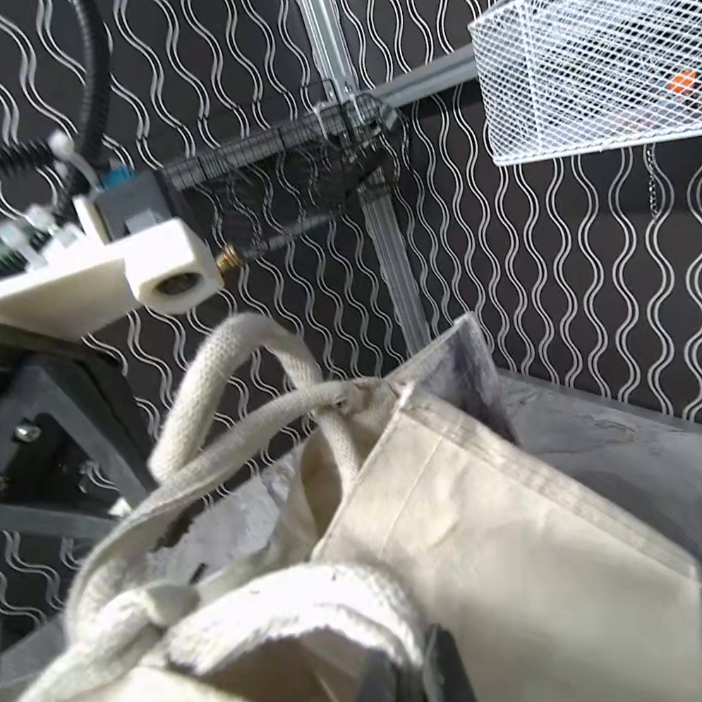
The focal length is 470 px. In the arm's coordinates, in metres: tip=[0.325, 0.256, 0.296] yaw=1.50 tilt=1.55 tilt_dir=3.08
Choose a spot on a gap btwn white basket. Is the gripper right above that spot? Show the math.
Gap btwn white basket: pixel (612, 61)
Spot straight below the gripper: (407, 661)
Offset right in the image: about 0.163 m
Offset up in the image: about 0.309 m
Image right, in the arm's axes = (cos(yaw), sin(yaw)) = (cos(1.50), sin(1.50)) = (0.071, 0.997)
Image up, in the arm's axes = (-sin(yaw), cos(yaw)) = (-0.997, 0.071)
Move = offset right * image right + offset up * image up = 0.163 * (0.071, 0.997) + 0.309 * (-0.997, 0.071) = (-0.296, 0.184) m
Goal = tip + move = (0.325, 0.256) + (-0.296, 0.184) = (0.029, 0.440) m
Distance to move = sqrt((-0.296)^2 + 0.184^2) = 0.349 m
Lined up (within 0.02 m)? 0.349 >= 0.02, so no
